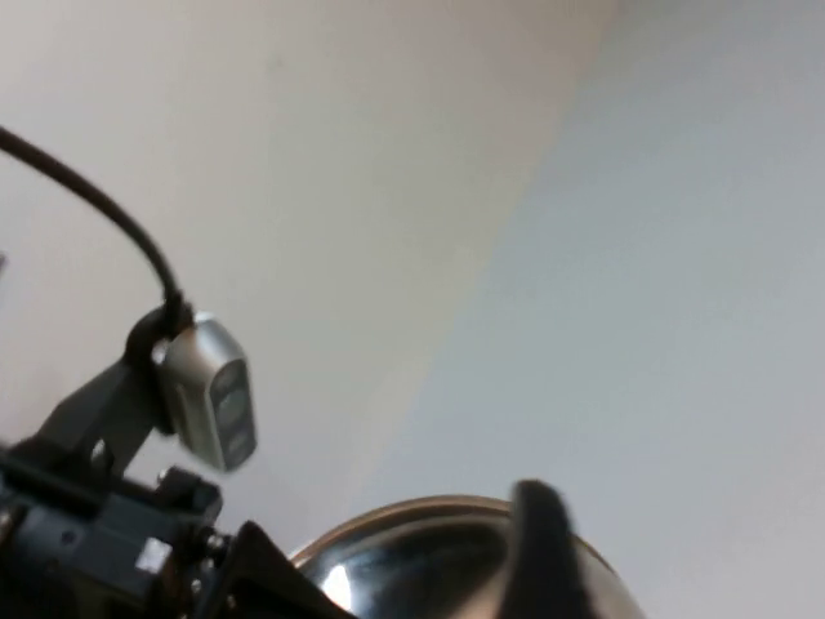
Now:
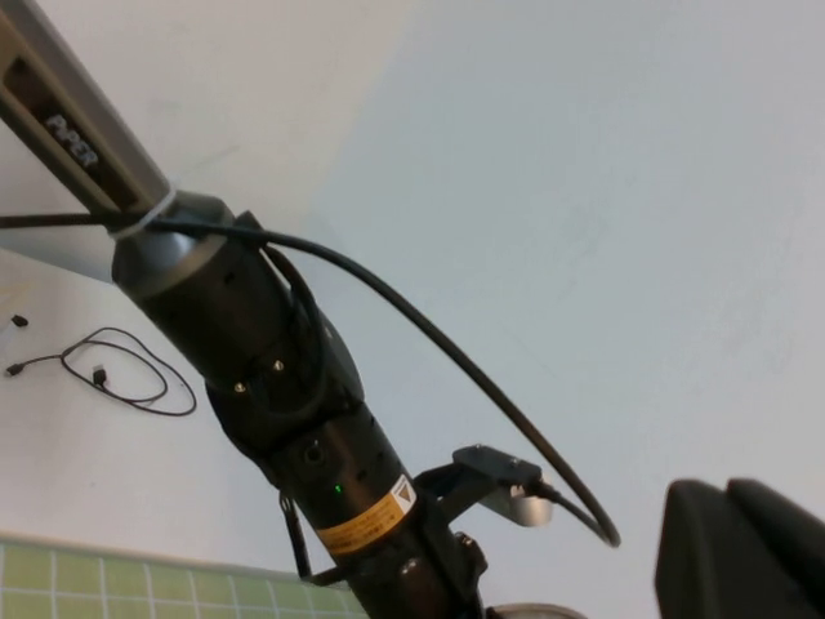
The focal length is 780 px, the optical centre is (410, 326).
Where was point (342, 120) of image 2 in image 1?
[372, 441]
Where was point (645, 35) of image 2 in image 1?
[669, 356]
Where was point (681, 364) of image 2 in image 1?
out of view
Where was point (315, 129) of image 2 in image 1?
[345, 450]
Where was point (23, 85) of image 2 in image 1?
moved
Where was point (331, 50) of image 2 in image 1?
[363, 376]
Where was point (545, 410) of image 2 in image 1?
out of view
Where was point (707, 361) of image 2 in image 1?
out of view
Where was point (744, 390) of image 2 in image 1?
out of view
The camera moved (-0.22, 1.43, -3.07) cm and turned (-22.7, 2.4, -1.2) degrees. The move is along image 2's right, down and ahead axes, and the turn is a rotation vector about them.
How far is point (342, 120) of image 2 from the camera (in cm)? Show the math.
In image 1: (372, 441)
Lens distortion: small
With the camera's turn undone = (372, 441) rotated by (22.7, -2.4, 1.2) degrees = (338, 126)
Disparity in y = 126 − 120 = 6 px, too small to triangulate
Depth ≈ 116.0 cm
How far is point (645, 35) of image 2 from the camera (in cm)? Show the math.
In image 1: (669, 356)
Lens distortion: small
With the camera's turn undone = (669, 356) rotated by (22.7, -2.4, 1.2) degrees = (651, 42)
Disparity in y = 42 − 35 = 7 px, too small to triangulate
Depth ≈ 80.3 cm
